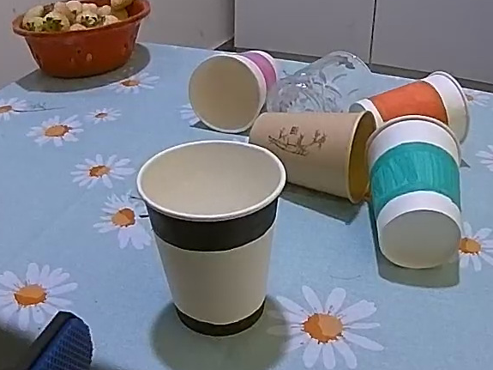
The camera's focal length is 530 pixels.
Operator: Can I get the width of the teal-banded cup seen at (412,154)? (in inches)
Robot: 2.3 inches
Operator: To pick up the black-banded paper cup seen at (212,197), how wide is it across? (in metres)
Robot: 0.061 metres
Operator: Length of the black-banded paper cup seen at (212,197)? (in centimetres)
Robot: 10.6 centimetres
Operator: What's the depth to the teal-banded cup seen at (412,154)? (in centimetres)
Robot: 34.8 centimetres
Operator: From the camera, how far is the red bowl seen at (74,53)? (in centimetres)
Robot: 57.9 centimetres
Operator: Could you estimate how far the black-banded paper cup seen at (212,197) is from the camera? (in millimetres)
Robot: 290 millimetres
